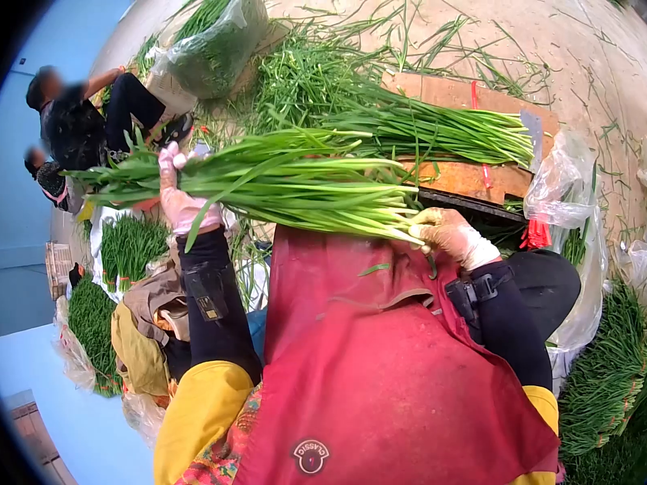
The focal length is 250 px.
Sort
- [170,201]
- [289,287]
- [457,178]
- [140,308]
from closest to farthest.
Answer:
[170,201], [289,287], [457,178], [140,308]

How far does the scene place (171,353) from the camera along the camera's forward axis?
0.687 m

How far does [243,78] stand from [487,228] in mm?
1241

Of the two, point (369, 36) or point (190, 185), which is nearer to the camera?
point (190, 185)

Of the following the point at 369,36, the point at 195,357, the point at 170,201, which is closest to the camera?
the point at 170,201

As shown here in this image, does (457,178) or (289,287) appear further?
(457,178)

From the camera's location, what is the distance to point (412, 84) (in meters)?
0.498

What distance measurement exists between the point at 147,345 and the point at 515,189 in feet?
3.788

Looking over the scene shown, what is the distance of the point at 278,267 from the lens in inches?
16.17

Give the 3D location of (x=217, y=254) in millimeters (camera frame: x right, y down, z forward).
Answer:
(-137, 16, 299)

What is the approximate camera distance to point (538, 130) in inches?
15.62

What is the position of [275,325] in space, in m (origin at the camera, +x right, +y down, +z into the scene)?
(-0.082, 0.139, 0.398)

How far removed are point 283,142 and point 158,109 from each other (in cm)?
111.9

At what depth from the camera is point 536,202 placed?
0.382m

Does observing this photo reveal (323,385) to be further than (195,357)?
No

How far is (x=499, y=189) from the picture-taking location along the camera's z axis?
0.451 m

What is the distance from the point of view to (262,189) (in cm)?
30.8

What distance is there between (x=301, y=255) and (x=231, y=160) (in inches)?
7.40

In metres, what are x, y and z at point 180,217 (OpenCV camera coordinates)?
(-0.178, -0.031, 0.270)

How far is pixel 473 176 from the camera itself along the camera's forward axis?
47.0 centimetres

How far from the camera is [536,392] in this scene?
0.527 ft

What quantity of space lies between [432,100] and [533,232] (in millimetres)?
397

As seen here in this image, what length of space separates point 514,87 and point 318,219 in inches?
38.47
